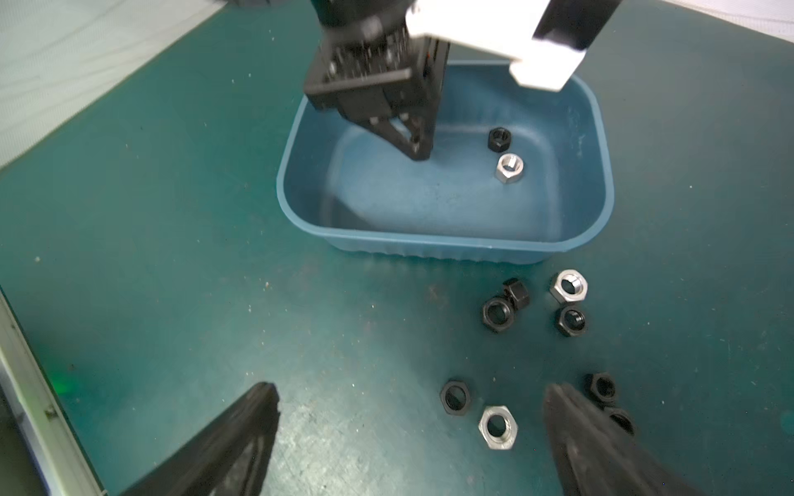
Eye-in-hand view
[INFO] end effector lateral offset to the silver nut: 10.5 centimeters to the right
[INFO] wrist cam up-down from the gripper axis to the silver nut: 2.4 centimeters up
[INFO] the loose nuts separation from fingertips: 15.7 centimeters
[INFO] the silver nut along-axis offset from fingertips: 22.4 centimeters
